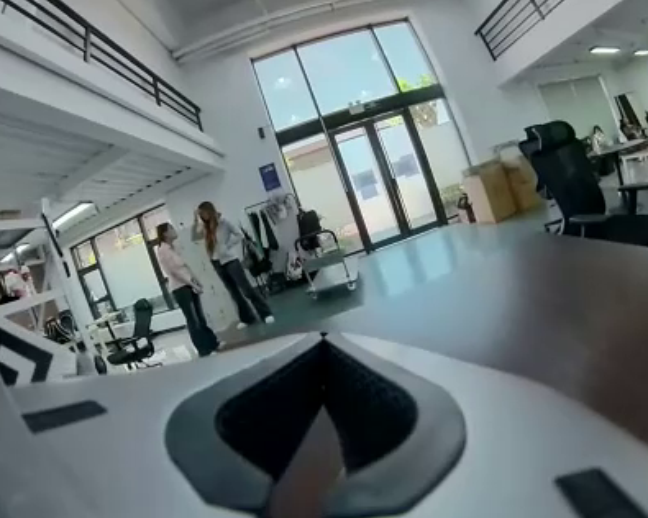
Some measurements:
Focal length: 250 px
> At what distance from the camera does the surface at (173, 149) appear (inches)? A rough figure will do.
99 inches from the camera.
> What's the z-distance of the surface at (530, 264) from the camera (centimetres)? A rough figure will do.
Around 63 centimetres.
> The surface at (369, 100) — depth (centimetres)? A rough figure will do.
The surface at (369, 100) sits about 410 centimetres away.
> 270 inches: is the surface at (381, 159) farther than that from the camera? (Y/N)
N
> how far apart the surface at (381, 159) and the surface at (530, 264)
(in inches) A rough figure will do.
Straight line: 166 inches.
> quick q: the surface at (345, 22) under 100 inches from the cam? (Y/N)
N
